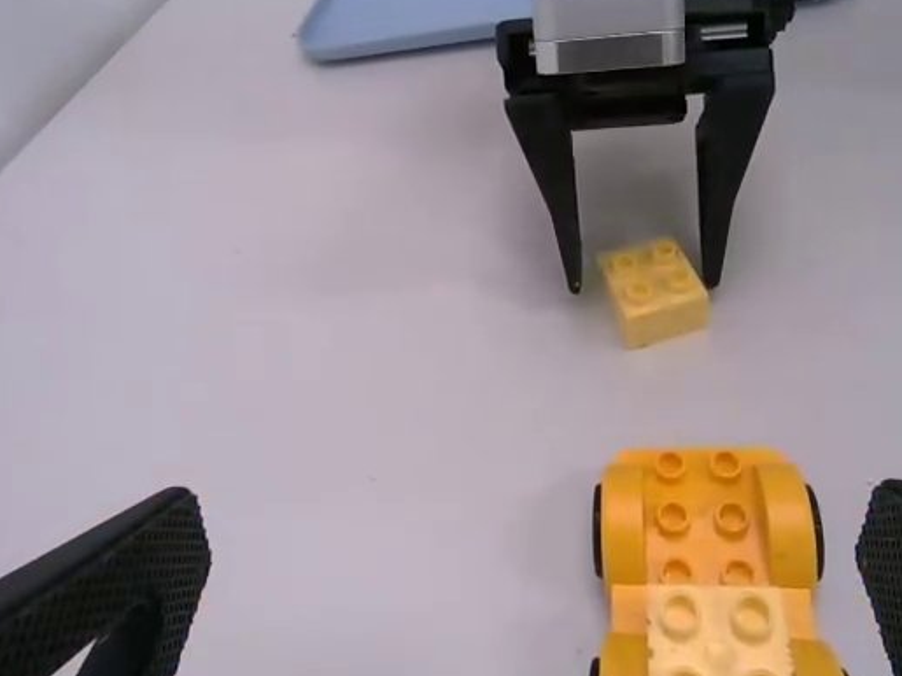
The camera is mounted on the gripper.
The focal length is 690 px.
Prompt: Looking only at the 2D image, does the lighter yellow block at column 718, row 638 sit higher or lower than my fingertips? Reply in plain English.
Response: In the 2D image, the lighter yellow block at column 718, row 638 appears lower than the fingertips.

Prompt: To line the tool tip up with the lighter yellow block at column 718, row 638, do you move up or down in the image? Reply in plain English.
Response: Go down.

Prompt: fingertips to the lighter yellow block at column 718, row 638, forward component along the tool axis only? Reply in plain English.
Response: Something like 3.2cm.

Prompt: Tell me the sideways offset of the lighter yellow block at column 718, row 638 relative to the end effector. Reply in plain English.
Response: Roughly 4.2cm to the right.

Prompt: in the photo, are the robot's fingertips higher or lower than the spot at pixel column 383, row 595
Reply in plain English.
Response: The robot's fingertips are higher in the photo.

